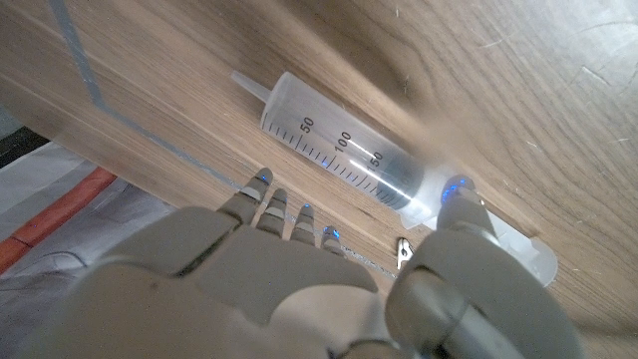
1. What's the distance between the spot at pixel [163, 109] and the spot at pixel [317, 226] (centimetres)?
26.0 cm
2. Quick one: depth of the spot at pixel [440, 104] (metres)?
0.168 m
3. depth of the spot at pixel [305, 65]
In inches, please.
7.0 in
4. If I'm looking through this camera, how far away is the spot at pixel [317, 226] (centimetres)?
37.7 cm
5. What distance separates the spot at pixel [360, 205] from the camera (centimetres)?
29.7 cm
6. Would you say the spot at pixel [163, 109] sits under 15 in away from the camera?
yes
